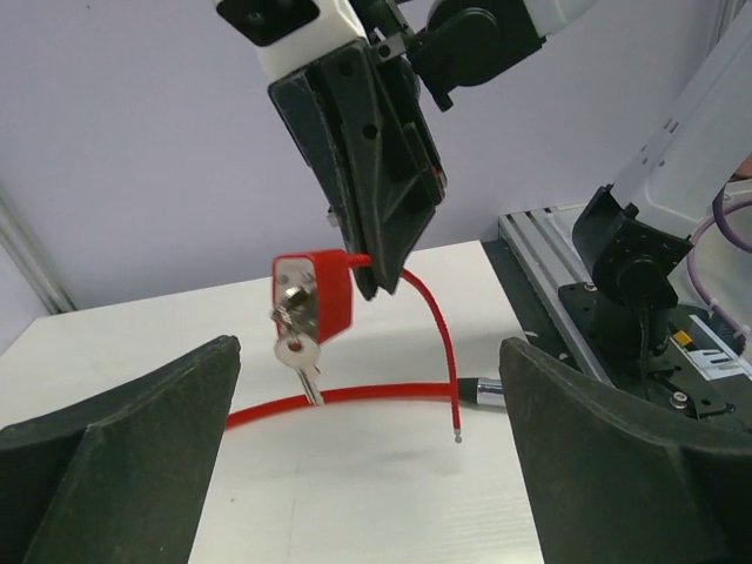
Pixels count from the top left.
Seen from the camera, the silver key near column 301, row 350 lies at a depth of 15.3 cm.
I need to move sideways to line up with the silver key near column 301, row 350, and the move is 2.2 cm to the left.
